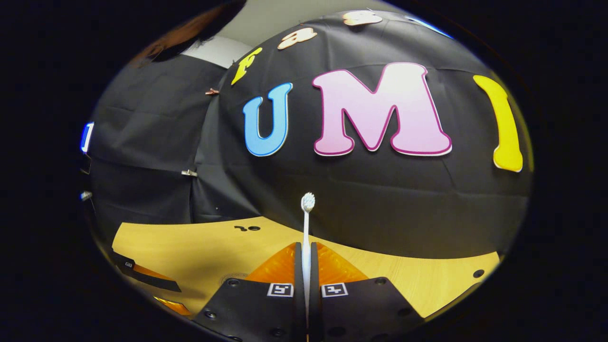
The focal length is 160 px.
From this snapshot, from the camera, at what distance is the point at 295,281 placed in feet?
0.236

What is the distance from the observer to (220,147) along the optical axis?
814mm

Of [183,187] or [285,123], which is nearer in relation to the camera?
[285,123]

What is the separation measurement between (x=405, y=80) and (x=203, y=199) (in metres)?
1.165

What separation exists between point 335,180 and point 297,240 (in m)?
0.273

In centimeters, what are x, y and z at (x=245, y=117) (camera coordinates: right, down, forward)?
(-27.2, -30.4, 61.7)

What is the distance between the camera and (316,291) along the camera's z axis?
6.1 centimetres

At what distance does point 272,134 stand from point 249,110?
0.215 meters

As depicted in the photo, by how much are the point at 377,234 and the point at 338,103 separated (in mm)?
414

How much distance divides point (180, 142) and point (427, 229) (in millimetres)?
1256

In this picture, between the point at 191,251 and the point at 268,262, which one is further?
the point at 191,251

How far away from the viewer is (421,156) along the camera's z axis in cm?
25.5

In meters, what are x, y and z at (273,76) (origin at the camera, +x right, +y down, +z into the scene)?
(-0.135, -0.491, 0.524)

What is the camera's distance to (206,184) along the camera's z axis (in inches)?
32.51

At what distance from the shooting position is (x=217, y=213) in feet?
2.651

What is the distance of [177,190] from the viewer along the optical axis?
723 millimetres

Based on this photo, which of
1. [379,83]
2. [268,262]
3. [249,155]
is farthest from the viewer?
[249,155]

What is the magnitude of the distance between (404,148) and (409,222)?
0.193 m

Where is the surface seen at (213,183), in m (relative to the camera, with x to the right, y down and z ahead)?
(-0.560, 0.052, 0.820)

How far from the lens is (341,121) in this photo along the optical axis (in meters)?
0.369

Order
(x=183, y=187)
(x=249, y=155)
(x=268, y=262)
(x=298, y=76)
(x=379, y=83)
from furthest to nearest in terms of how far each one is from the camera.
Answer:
1. (x=183, y=187)
2. (x=249, y=155)
3. (x=298, y=76)
4. (x=379, y=83)
5. (x=268, y=262)

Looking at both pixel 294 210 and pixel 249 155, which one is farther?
pixel 249 155

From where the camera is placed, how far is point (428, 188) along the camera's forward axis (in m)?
0.250
